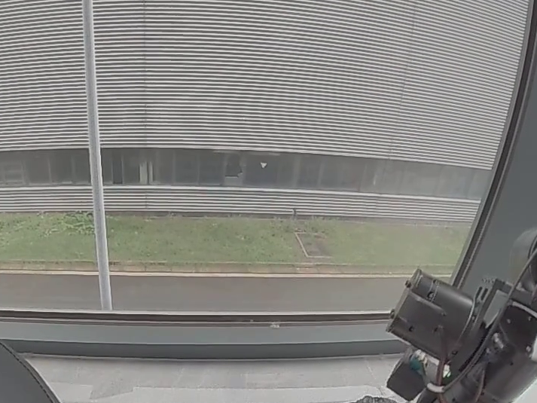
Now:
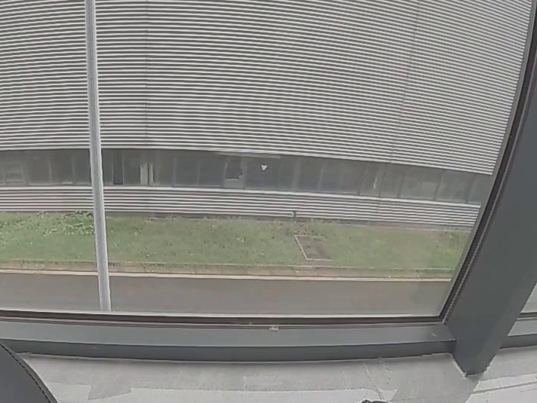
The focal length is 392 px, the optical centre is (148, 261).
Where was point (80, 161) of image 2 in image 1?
[79, 161]
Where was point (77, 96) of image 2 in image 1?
[76, 97]
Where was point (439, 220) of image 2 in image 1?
[439, 216]
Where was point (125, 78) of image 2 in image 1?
[123, 77]
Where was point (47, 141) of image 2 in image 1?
[47, 142]
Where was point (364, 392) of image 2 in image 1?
[365, 388]
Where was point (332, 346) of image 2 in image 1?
[333, 343]
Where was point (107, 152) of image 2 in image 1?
[106, 152]
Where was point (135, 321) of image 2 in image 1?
[136, 320]
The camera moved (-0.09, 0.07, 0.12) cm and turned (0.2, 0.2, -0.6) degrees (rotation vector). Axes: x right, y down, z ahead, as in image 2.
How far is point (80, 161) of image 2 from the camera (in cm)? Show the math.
In image 1: (79, 161)
Lens distortion: small
Corrected for the turn = (79, 161) rotated by (-0.2, -0.2, 0.6) degrees = (79, 162)
Disparity in x = 79 - 80 = -1 px, too small to triangulate
Depth by eye ~ 70.9 cm
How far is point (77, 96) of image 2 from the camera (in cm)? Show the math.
In image 1: (76, 97)
Lens distortion: too large to triangulate
Depth by eye ~ 64.6 cm
